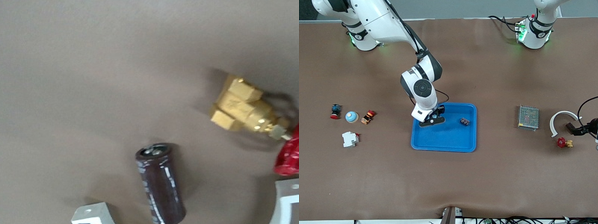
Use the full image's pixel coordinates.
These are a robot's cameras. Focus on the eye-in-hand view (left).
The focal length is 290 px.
Which is at a greater distance from the camera, the spot at pixel <213, 118> or the spot at pixel <235, 213>?
I'd go with the spot at pixel <235, 213>.
distance camera the dark maroon capacitor at <161, 185>
It's 21.8 cm away.
How far do you reckon the spot at pixel <213, 118> is from the dark maroon capacitor at <161, 185>?
~6.5 cm
Looking at this photo, what's the depth of the spot at pixel <226, 173>?
Looks like 23.3 cm.
